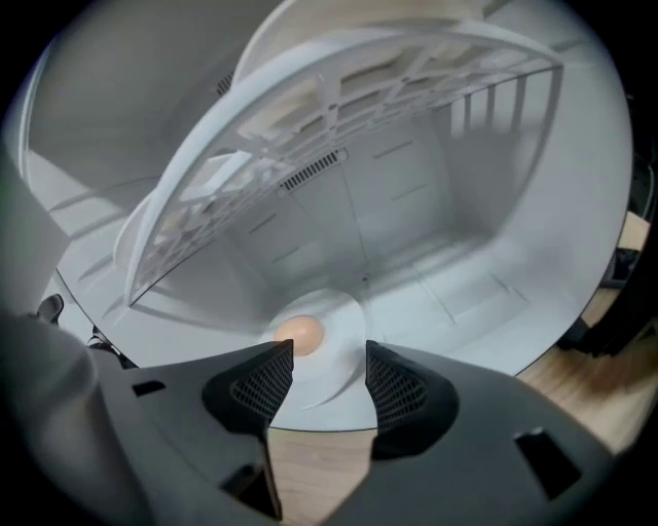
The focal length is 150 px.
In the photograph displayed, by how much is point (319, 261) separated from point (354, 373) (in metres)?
0.167

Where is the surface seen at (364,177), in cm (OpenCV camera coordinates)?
(4.7, -11.3, 18.3)

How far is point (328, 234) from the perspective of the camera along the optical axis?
0.739ft

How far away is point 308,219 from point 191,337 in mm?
208

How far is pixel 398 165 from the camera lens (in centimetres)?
17.1

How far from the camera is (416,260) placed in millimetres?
187

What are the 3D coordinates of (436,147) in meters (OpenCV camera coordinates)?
(0.135, -0.147, 0.143)

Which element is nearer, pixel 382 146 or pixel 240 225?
pixel 382 146

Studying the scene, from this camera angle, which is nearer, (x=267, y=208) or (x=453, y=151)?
(x=453, y=151)

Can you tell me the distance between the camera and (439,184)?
0.566 feet

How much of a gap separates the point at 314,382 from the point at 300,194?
222mm

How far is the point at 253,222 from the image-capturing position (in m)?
0.216

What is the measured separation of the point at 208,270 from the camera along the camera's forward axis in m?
0.184

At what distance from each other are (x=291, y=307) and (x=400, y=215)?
0.717 ft

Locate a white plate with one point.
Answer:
(344, 314)

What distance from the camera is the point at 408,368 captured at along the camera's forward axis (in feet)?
0.203

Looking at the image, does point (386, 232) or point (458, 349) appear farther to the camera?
point (386, 232)

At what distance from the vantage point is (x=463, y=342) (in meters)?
0.093
